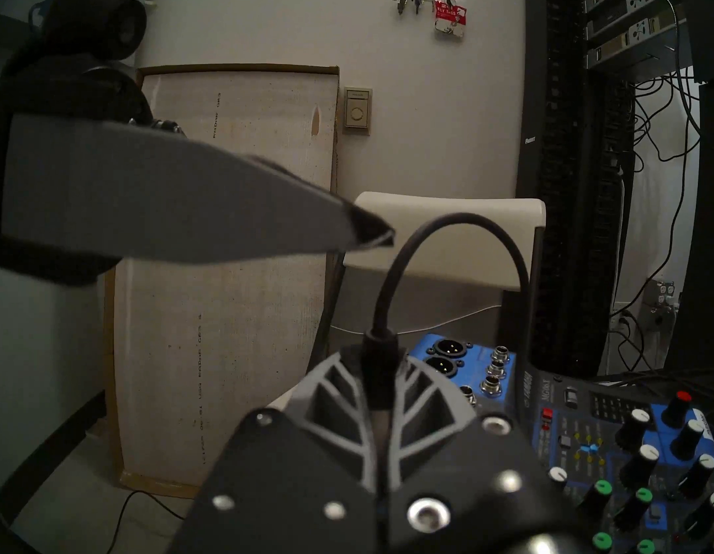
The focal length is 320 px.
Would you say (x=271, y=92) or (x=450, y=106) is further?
(x=450, y=106)

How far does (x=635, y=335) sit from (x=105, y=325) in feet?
6.097

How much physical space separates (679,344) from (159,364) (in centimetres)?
117.5

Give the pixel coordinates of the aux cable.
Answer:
[379,359]

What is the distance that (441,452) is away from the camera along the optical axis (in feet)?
0.218

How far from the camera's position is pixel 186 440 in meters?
0.887

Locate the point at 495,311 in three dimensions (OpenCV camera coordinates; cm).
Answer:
(49.5, 12.4, 111.3)

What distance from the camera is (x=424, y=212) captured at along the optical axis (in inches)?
30.44

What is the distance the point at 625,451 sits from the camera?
0.130 m

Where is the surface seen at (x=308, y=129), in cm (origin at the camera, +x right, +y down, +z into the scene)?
(-13.6, -40.7, 86.2)

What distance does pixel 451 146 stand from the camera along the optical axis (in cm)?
97.6

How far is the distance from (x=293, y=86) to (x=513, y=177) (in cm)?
73.9

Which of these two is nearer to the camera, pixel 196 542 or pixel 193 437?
pixel 196 542

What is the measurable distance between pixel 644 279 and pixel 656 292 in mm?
69

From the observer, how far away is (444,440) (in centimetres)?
7.2

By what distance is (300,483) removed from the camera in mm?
60

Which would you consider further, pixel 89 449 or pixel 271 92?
pixel 89 449

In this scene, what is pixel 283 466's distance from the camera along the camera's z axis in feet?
0.210
